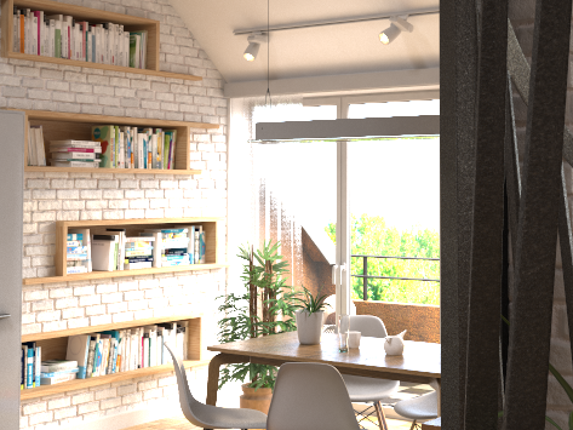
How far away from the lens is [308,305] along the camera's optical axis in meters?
5.74

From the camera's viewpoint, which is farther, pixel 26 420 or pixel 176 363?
pixel 26 420

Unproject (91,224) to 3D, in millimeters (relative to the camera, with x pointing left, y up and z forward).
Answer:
(1242, -57, 6932)

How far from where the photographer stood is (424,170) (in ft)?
24.0

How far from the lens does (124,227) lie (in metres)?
7.65

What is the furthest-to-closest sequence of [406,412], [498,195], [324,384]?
[406,412]
[324,384]
[498,195]

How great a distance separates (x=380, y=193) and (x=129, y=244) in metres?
1.77

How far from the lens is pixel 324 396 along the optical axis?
478 cm

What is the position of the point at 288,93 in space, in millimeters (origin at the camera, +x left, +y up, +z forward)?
(-18, 871, 7678)

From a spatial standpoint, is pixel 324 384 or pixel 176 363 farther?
pixel 176 363

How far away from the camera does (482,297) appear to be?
4.21 ft

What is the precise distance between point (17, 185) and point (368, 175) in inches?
104

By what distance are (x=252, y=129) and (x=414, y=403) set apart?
2844mm

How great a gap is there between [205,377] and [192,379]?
0.47 ft

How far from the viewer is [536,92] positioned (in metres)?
1.04

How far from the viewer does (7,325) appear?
19.4 feet

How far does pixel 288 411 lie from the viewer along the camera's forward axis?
4.84 meters

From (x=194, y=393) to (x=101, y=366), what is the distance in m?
0.90

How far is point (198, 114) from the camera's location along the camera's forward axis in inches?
307

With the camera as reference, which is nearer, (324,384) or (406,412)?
(324,384)

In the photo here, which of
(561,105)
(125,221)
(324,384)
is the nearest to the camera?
(561,105)

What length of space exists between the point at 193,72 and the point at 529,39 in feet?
18.8

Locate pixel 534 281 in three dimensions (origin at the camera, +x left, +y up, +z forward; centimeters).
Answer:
(-25, -7, 108)
